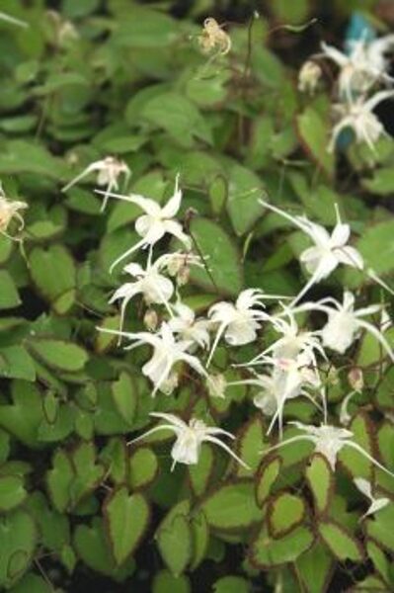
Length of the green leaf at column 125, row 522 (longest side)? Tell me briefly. Roughly 2.7 cm at its longest.
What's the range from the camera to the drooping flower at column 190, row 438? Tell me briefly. 68.0 cm.
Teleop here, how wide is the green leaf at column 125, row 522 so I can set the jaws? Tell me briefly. roughly 1.5 cm
